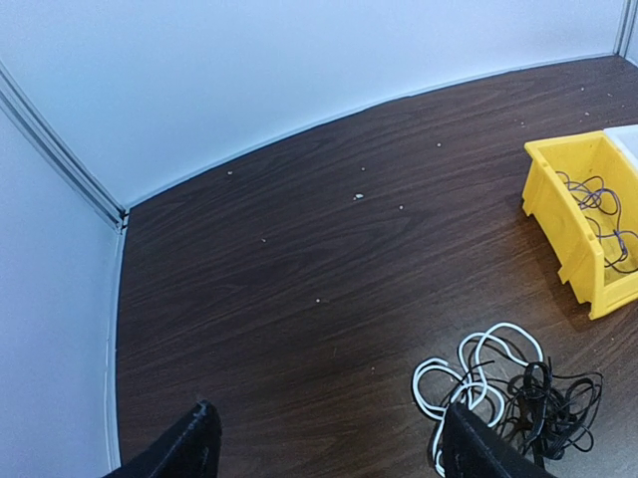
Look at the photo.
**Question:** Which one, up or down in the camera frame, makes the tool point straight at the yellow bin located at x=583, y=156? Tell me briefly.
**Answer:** Needs to go up.

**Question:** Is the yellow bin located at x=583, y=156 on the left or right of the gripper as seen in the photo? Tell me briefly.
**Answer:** Should be right.

